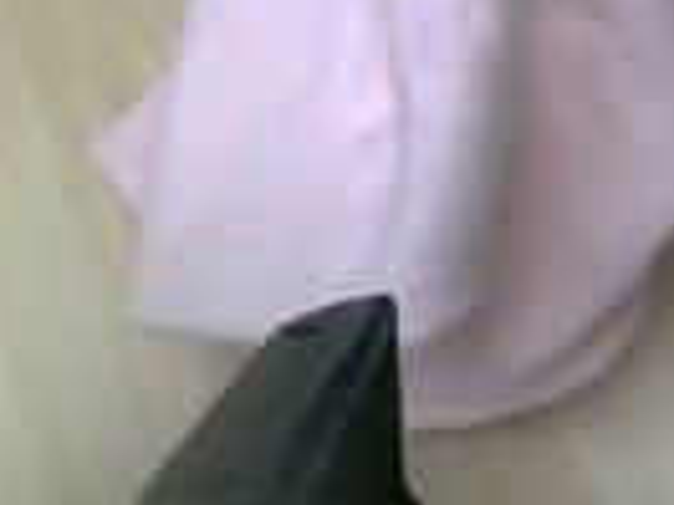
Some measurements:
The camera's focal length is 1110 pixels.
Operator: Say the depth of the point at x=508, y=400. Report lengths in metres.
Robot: 0.159 m
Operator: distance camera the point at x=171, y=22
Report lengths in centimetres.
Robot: 20.6 cm
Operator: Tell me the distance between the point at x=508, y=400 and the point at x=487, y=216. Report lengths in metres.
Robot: 0.034 m
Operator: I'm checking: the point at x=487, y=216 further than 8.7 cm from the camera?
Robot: yes
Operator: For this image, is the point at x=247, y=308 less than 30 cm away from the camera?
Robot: yes
